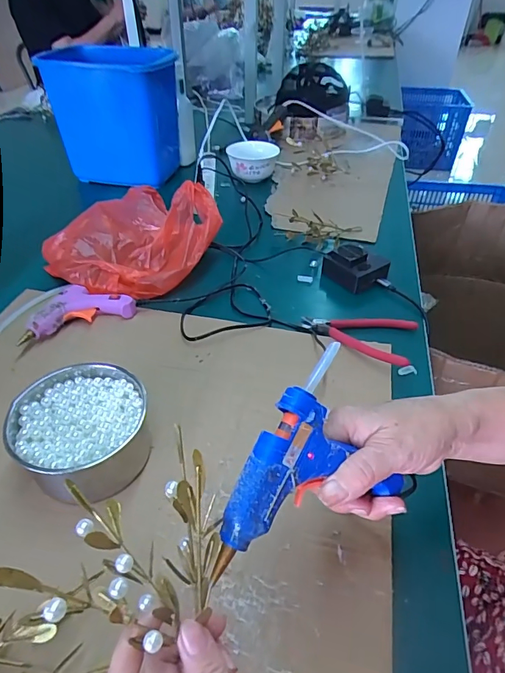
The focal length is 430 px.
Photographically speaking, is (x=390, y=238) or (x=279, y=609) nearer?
(x=279, y=609)

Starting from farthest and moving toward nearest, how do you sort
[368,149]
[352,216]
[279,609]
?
1. [368,149]
2. [352,216]
3. [279,609]

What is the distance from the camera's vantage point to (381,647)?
30.4cm

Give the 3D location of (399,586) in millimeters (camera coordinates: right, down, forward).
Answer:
(117, 199, 338)

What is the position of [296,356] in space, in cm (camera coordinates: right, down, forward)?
(5.4, 2.5, 52.7)

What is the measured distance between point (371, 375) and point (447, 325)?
2.126 feet

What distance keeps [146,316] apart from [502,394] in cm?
43.2

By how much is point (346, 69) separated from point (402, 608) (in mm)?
2550

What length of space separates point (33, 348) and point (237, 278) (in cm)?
29.3

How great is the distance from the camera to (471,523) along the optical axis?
2.716 feet

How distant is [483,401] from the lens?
309 millimetres

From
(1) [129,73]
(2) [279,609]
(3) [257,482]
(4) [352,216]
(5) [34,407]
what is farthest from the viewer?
(4) [352,216]

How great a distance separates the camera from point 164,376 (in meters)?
0.50

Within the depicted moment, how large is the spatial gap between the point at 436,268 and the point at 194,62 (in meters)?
1.39

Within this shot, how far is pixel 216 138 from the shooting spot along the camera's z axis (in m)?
1.15

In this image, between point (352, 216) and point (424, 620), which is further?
point (352, 216)

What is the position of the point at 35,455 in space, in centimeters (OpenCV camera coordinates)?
(-18.3, 10.1, 36.0)

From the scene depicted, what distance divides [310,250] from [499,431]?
440mm

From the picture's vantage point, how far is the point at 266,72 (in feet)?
6.96

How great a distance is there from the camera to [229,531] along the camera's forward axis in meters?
0.25

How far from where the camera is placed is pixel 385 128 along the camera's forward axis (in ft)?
4.16

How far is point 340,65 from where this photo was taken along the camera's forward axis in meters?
2.28

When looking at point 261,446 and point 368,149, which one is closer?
point 261,446
